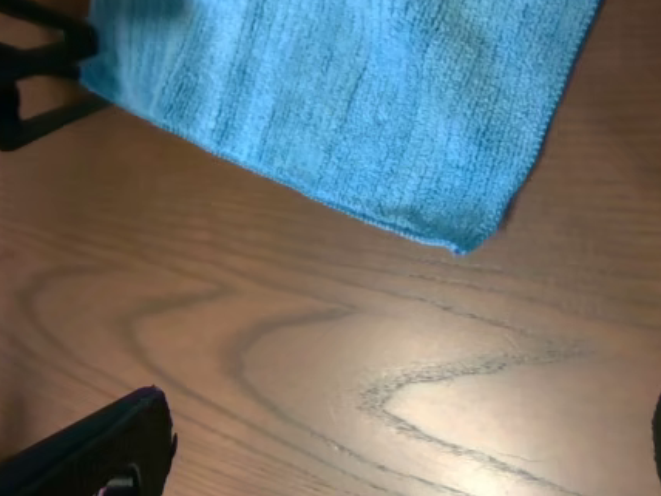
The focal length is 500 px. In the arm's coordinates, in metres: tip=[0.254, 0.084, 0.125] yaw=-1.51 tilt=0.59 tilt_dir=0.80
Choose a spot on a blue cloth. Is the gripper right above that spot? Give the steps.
Blue cloth: pixel (366, 81)
Where the gripper would land: (536, 320)
Offset right in the image ≈ -0.083 m
Offset up in the image ≈ 0.115 m
Image right, in the arm's axes = (cos(yaw), sin(yaw)) = (cos(-1.51), sin(-1.51)) = (0.061, -0.998)
Image up, in the arm's axes = (-sin(yaw), cos(yaw)) = (0.998, 0.061)
Move = offset right * image right + offset up * image up = -0.083 * (0.061, -0.998) + 0.115 * (0.998, 0.061) = (0.110, 0.090) m
Target = tip + move = (0.254, 0.084) + (0.110, 0.090) = (0.364, 0.174) m
Length of the move = sqrt(0.110^2 + 0.090^2) = 0.142 m
Lined up (within 0.02 m)? 0.142 >= 0.02, so no
